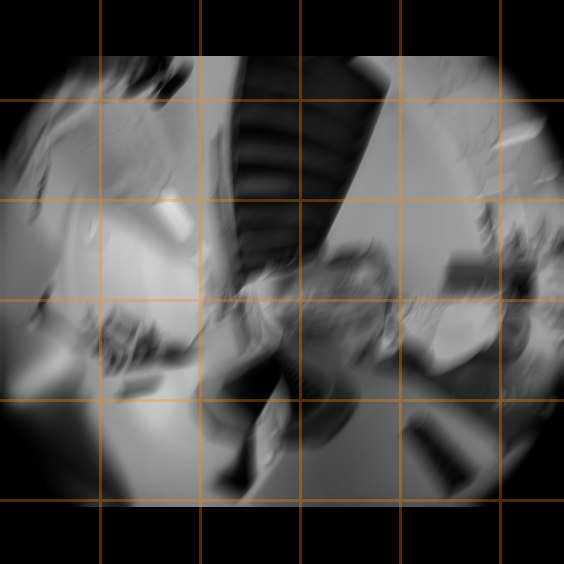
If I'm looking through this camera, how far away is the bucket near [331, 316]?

Depth: 0.4 ft.

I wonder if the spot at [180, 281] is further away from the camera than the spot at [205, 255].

No.

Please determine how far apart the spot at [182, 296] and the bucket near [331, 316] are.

Just about 12.7 ft.

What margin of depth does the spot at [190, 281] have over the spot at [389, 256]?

The spot at [190, 281] is 8.2 ft farther back.

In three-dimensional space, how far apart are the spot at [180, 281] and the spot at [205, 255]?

Looks like 4.2 ft.

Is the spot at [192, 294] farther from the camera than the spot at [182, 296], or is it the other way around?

Probably the spot at [192, 294].

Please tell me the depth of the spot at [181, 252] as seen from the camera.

Roughly 10.3 ft.

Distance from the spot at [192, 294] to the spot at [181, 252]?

About 4.2 ft apart.

